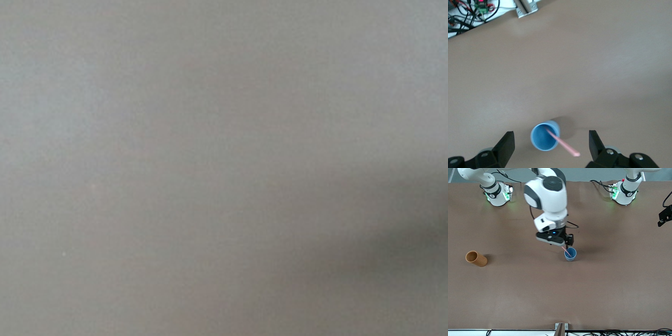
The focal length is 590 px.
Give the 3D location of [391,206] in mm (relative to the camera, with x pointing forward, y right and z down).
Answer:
(648, 182, 43)

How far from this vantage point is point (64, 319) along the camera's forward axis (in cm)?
64.0

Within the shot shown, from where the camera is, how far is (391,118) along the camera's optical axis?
642 mm

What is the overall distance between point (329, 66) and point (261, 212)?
0.565 ft

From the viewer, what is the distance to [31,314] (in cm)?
63.8

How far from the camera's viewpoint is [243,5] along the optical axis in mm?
628

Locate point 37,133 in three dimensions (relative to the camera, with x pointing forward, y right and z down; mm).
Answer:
(626, -197, -36)

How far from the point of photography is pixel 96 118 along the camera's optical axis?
62.8 centimetres

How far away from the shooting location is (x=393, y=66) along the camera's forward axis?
63.9cm

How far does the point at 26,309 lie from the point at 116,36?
1.015ft

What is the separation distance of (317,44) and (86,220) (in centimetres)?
30.9

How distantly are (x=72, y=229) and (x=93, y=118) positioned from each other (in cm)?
12.2

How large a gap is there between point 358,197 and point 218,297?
0.188m

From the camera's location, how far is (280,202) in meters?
0.642

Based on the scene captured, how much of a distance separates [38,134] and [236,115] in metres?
0.209

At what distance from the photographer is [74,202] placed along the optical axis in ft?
2.075

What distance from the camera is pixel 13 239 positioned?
0.632 metres

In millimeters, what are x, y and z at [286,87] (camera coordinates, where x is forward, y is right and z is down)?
(635, 67, -85)
